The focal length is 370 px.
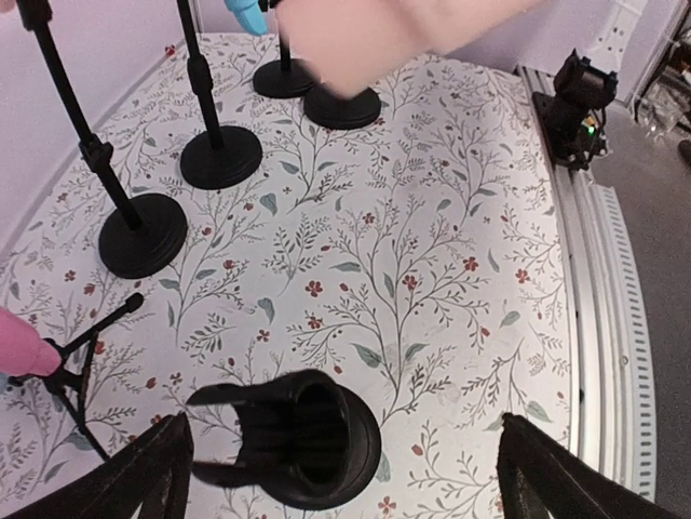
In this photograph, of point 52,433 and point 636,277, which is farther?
point 636,277

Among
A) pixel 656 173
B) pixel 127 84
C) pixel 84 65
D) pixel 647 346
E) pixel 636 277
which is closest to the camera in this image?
pixel 647 346

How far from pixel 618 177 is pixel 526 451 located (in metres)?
0.60

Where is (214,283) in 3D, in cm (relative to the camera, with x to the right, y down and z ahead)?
(-12.9, 2.9, 35.7)

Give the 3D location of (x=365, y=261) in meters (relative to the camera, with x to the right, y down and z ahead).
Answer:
(0.024, 0.006, 0.378)

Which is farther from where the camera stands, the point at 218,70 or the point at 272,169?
the point at 218,70

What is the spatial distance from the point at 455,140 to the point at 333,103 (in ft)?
0.60

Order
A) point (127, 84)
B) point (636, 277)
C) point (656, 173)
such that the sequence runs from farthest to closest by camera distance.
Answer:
point (127, 84), point (656, 173), point (636, 277)

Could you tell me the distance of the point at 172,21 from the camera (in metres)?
0.64

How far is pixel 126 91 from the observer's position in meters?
0.57

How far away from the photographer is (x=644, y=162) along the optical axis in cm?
51.3

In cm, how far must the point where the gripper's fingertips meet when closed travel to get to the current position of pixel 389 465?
22.1

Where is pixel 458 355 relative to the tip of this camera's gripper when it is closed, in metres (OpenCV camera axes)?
(0.109, 0.043, 0.233)

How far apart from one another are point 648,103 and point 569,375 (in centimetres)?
69.3

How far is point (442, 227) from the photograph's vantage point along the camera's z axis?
0.41 metres

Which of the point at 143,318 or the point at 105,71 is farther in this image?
the point at 105,71

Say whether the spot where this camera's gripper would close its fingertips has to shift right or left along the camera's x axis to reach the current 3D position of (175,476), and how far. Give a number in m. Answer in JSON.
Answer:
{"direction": "left", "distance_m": 0.046}

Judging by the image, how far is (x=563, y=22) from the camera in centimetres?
55.4

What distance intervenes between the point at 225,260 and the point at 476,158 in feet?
1.15

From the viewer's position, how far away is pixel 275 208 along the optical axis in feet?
1.35

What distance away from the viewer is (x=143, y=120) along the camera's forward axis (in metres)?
0.50

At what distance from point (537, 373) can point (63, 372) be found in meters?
0.44

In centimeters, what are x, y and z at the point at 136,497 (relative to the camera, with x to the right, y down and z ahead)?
(-4.7, 5.5, 6.2)

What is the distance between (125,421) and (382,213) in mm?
345

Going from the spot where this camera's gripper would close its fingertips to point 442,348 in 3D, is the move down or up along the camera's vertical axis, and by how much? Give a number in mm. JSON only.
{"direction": "down", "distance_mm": 36}

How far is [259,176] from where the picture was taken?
1.437ft

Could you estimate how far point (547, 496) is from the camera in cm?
6.3
